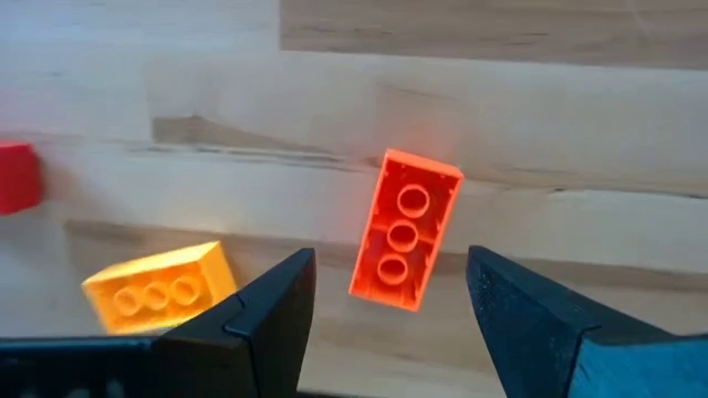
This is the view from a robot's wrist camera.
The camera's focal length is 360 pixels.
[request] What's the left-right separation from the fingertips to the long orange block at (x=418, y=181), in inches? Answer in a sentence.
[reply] The left-right offset of the long orange block at (x=418, y=181) with respect to the end effector is 0.5 inches to the right.
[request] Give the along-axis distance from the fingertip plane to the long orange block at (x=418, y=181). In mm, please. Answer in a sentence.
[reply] The along-axis distance from the fingertips to the long orange block at (x=418, y=181) works out to 43 millimetres.
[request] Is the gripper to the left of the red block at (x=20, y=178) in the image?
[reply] No
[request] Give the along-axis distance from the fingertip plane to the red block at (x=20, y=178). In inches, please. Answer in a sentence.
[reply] Depth-wise, along the approach, the red block at (x=20, y=178) lies in front of the fingers by 2.8 inches.
